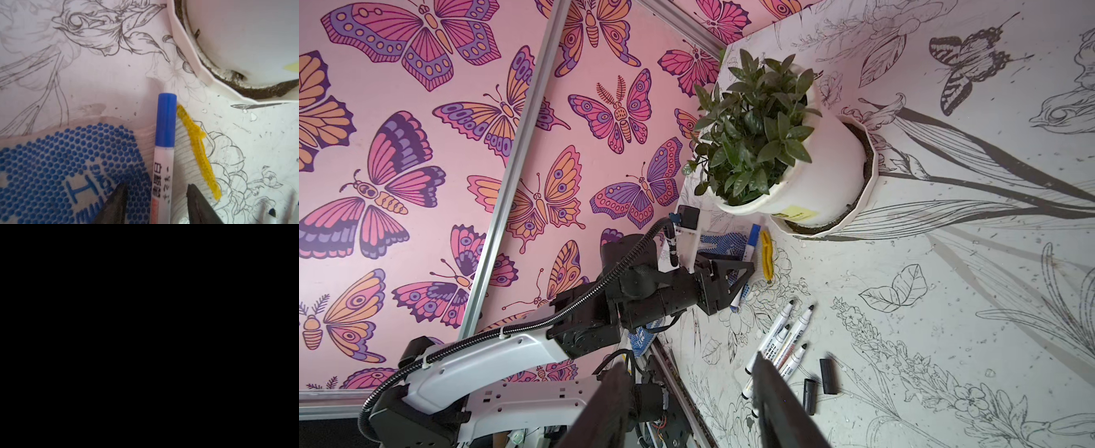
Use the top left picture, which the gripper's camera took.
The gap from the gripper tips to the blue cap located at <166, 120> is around 1.9in.
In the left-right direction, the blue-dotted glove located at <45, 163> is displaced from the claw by 2.9in left.
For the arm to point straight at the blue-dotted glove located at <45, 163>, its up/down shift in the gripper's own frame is 0.8in up.
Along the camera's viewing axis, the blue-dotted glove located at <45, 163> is 3.6in out.
